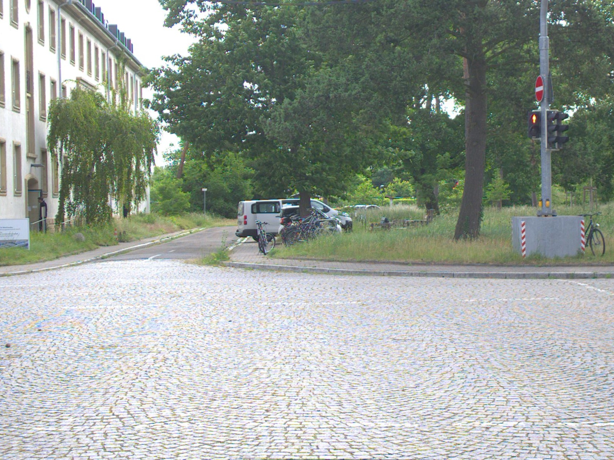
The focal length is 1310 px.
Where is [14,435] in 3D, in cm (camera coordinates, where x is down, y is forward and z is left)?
(135, 873, 194)

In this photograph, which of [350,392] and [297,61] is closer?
[350,392]

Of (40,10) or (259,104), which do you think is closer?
(259,104)

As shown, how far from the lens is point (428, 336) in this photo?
14752mm

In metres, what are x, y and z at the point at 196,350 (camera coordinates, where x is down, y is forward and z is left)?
(1.23, 13.53, 1.14)

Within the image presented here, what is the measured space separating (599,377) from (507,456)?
140 inches

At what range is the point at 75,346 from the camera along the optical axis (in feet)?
47.0

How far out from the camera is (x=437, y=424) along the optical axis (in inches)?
353

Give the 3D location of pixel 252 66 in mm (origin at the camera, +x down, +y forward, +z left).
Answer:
(-5785, 46828, 1934)

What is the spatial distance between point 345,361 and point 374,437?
393cm

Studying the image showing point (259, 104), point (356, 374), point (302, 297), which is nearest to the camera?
point (356, 374)

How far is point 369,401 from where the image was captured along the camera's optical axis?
10063mm

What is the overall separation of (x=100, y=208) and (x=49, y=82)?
6.10 meters

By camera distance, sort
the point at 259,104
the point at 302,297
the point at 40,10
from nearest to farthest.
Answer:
the point at 302,297, the point at 259,104, the point at 40,10

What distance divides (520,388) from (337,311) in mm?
7727

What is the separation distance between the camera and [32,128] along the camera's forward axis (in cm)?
5536

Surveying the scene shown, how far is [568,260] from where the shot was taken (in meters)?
28.9

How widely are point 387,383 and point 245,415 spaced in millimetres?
1996

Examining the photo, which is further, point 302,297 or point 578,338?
point 302,297

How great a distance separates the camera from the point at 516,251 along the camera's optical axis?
30.5m

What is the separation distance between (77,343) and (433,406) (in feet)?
19.5

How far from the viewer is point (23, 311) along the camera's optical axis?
1934 cm

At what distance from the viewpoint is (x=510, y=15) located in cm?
3303
